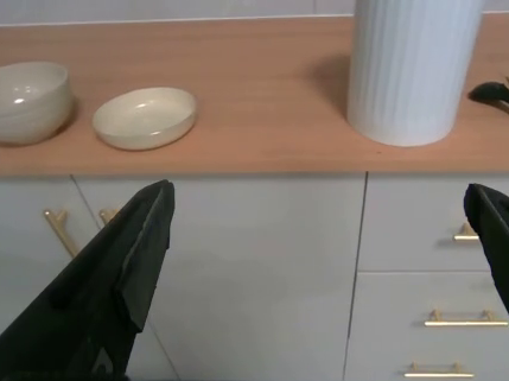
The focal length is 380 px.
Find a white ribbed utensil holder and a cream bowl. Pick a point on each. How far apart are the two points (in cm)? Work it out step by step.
White ribbed utensil holder: pixel (418, 25), depth: about 33.6 cm
Cream bowl: pixel (146, 116), depth: about 48.2 cm
Difference across the image: about 30.0 cm
Depth difference = 48.2 - 33.6 = 14.6 cm
Distance = sqrt(difference across the image^2 + depth difference^2) = sqrt(30.0^2 + 14.6^2) = 33.4 cm
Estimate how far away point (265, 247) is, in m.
0.52
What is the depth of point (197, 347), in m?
0.73
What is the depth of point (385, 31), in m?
0.35
